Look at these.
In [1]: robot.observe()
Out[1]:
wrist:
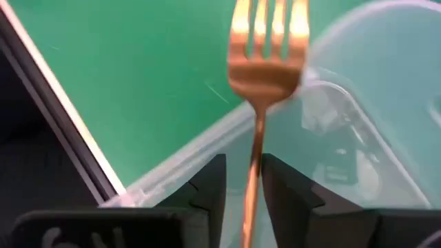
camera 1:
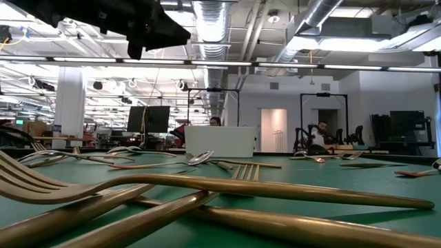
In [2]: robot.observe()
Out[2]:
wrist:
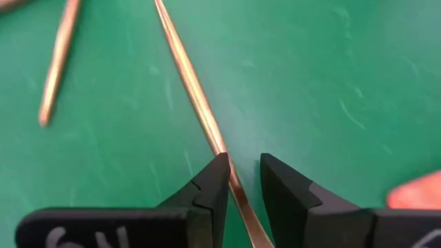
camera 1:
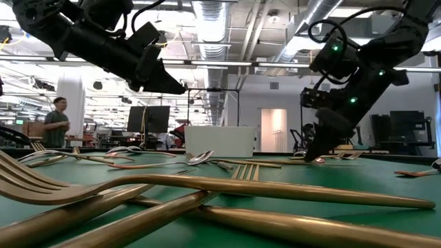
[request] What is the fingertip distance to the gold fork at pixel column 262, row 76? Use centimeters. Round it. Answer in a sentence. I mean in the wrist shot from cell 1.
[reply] The Euclidean distance from the gripper fingertips to the gold fork at pixel column 262, row 76 is 4 cm.
